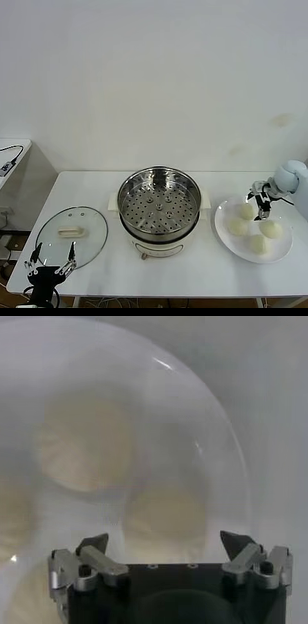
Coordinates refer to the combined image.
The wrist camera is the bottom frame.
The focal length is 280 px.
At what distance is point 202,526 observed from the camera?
267mm

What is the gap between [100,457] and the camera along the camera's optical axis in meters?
0.244

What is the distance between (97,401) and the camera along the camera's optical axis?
0.241 metres

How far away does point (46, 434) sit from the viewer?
0.233 meters

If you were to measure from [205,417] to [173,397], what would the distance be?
1.33 inches

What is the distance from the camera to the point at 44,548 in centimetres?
23.4

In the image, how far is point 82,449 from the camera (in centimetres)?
24.1

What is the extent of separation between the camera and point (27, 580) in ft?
0.755

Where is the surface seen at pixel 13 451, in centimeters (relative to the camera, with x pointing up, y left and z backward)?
(1.6, 11.6, -22.7)

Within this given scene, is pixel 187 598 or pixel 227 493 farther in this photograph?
pixel 227 493

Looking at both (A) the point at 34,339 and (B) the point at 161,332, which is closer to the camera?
(A) the point at 34,339

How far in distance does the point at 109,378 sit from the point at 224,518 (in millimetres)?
168

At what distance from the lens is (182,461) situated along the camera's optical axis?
0.856 ft

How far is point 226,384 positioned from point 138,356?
0.316 feet

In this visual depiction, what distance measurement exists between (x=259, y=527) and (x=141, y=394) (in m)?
0.184

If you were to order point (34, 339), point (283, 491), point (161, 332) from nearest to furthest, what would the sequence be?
point (34, 339), point (161, 332), point (283, 491)

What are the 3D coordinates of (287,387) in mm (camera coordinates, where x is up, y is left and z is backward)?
(89, -143, -297)
